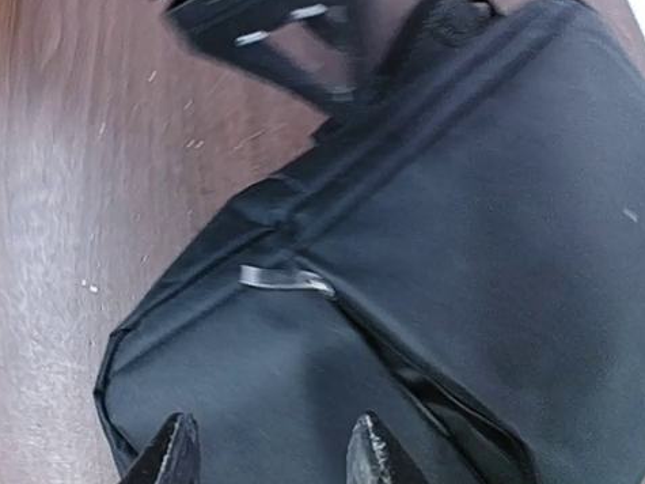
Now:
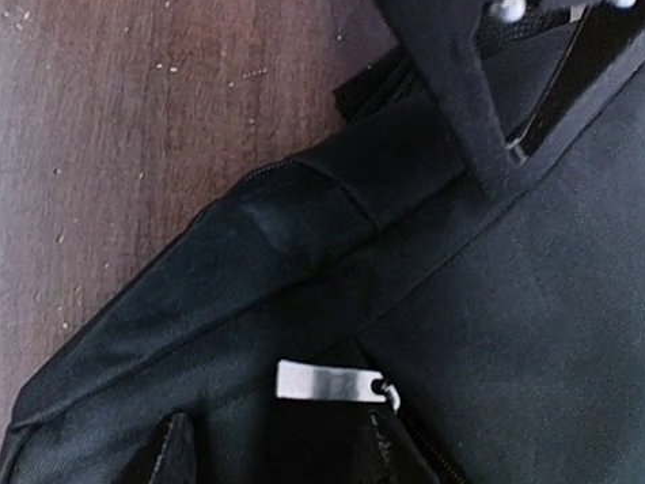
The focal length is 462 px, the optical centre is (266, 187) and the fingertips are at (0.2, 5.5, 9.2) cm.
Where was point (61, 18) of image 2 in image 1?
[124, 125]
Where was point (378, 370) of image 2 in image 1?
[310, 271]
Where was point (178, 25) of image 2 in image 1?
[198, 115]
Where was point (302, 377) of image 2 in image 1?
[256, 274]
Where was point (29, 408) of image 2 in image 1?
[121, 323]
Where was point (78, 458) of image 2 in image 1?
[149, 342]
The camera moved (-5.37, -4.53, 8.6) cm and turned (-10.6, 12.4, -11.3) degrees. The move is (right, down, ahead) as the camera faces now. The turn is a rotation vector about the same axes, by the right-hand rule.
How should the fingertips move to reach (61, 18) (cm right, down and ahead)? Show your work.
Match in image 1: (124, 125)
Lens distortion: too large to triangulate
Depth by eye ≈ 16.3 cm
Right of the camera ≈ -8.1 cm
Down from the camera ≈ -6.7 cm
Offset = (right, down, depth) − fingertips = (-8.1, -6.7, 16.3) − (0.2, 5.5, 9.2) = (-8.3, -12.2, 7.1) cm
Between the fingers? no
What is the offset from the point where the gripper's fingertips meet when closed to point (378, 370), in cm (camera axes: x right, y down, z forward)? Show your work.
Match in image 1: (310, 271)
Lens distortion: large, but it has little effect on this depth
Corrected for the turn = (310, 271) rotated by (10.6, -12.4, 11.3) degrees = (201, 182)
Parallax in y = 182 − 370 = -188 px
Pixels from centre = 182 − 187 = -5 px
Depth = (focal length × move down − pixels from centre × move ahead) / parallax = (462 × (-4.53) − (-5) × 8.6) / (-188) = (-2092.86 − (-43)) / (-188) = -2049.86 / (-188) = 10.9 cm
Right of the camera ≈ 2.9 cm
Down from the camera ≈ 4.7 cm
Offset = (right, down, depth) − fingertips = (2.9, 4.7, 10.9) − (0.2, 5.5, 9.2) = (2.7, -0.8, 1.7) cm
Between the fingers? no
